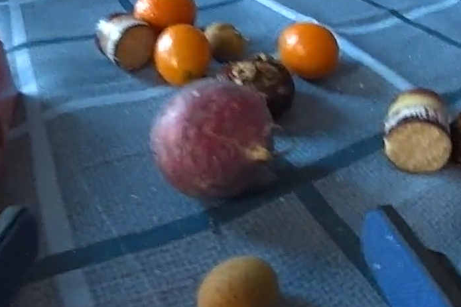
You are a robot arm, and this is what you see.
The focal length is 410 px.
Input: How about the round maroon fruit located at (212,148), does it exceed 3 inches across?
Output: nope
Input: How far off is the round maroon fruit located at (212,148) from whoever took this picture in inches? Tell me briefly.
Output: Approximately 5.8 inches.
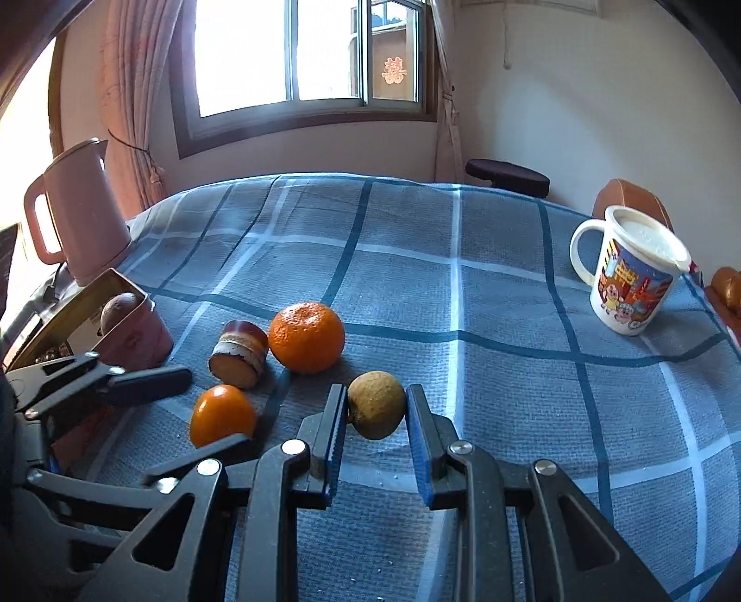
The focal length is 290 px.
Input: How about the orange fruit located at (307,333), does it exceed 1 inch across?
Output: yep
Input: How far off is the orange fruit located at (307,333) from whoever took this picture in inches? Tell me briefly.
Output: Approximately 6.2 inches.
